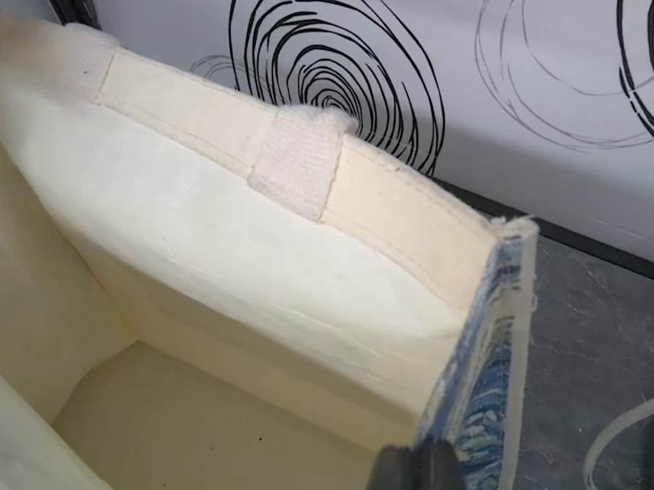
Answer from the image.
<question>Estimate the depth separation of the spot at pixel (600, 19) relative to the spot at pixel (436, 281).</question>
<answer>16.0 centimeters</answer>
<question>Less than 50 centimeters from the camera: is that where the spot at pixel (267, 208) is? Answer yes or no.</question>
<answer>yes</answer>
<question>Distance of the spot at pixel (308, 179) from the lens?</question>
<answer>20.5 centimeters</answer>
